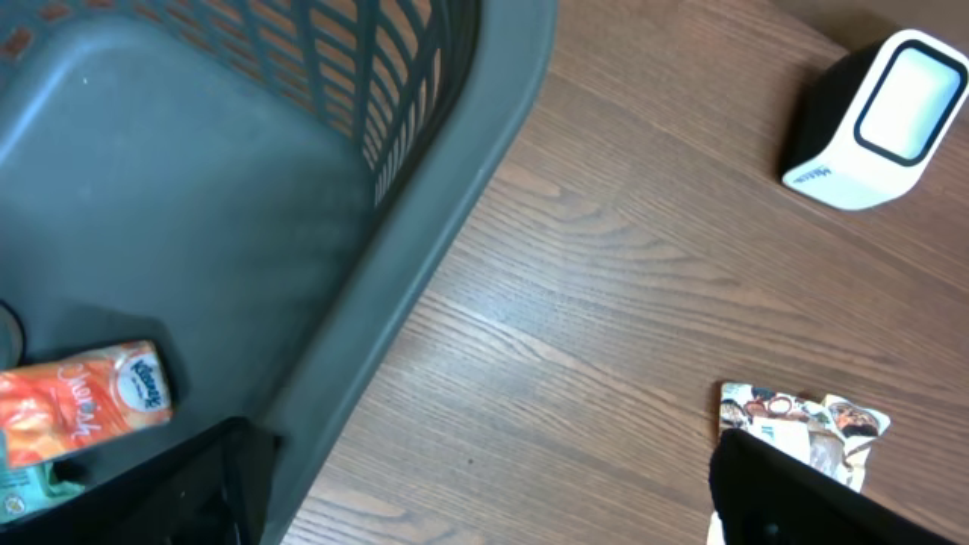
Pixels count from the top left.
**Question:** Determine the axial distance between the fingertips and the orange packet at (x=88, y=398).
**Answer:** about 0.146 m

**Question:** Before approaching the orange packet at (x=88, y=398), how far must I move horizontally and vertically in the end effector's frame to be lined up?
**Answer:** 0.226 m to the left; 0.114 m down

